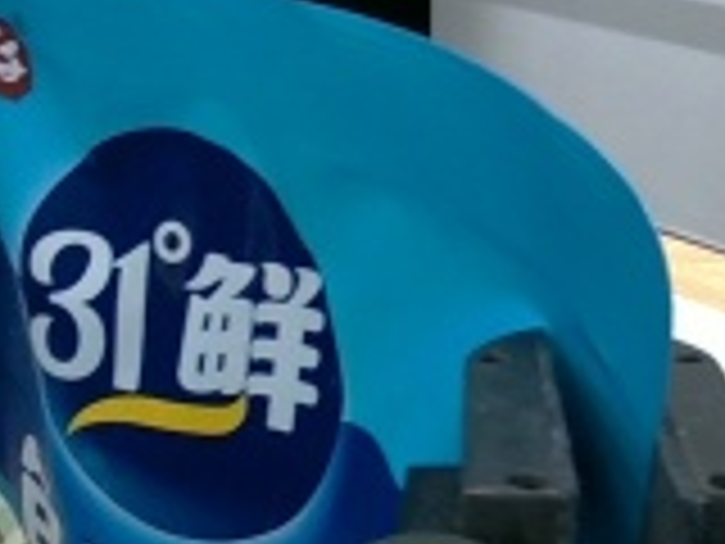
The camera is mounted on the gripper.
Is the separation between the point at <704, 47> and the camera under 200 cm?
yes
Need depth of the point at <15, 133> from the camera. (in cm) Digits only.
16.9
Between the point at <360, 183> and the point at <260, 442>, what's closest to the camera?
point at <360, 183>
How much distance separates the camera from the point at <52, 519> in cm? Digits only.
19.2
From where this photo was taken, how far away is the point at <591, 97> in cm? Digits only.
173.0
If I'm looking through this camera, how far away is the point at <718, 165> in cm? Digits only.
159.5
